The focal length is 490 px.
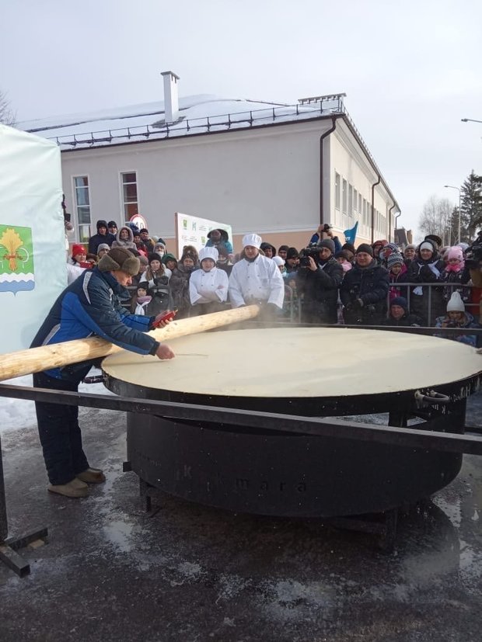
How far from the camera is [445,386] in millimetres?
2344

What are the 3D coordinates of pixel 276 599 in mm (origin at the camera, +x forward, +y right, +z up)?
(2271, 164, -1290)

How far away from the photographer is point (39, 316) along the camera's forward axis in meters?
6.12

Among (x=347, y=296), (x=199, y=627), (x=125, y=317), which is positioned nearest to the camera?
(x=199, y=627)

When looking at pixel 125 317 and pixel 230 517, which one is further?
pixel 125 317

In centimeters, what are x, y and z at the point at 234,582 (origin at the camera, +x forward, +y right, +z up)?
(240, -3, -128)

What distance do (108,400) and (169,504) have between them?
54.6 inches

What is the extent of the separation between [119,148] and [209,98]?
6.48 meters

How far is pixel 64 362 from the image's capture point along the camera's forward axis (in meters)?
2.90

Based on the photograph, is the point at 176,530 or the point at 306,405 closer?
the point at 306,405

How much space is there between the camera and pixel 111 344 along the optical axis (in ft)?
10.7

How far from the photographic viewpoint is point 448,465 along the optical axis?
9.02ft

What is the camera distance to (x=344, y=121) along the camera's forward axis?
18078mm

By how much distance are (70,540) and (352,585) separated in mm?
1590

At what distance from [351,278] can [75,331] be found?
13.8ft

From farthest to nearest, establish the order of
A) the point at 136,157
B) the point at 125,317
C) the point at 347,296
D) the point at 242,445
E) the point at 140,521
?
the point at 136,157, the point at 347,296, the point at 125,317, the point at 140,521, the point at 242,445

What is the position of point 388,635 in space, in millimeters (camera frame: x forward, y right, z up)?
(2033, 610, -1303)

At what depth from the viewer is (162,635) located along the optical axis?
2059 millimetres

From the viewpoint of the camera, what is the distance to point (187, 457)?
2.65 meters

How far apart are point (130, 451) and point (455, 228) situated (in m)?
81.4

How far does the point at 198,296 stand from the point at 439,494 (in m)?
3.93

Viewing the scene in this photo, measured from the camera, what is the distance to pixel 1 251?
5.55m

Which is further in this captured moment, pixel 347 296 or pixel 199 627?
pixel 347 296
